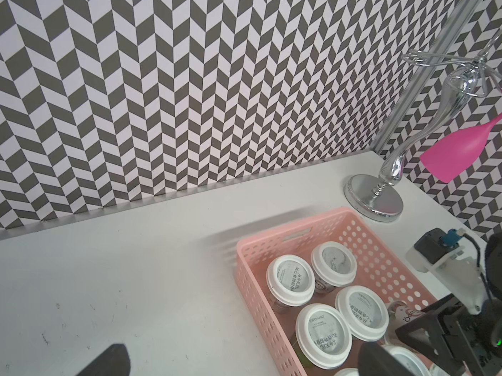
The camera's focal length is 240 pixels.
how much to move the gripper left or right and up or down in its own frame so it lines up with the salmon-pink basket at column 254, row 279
Shift 3.2cm to the right and 14.0cm down.
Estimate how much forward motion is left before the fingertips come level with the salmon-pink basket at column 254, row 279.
Approx. 19.3cm.
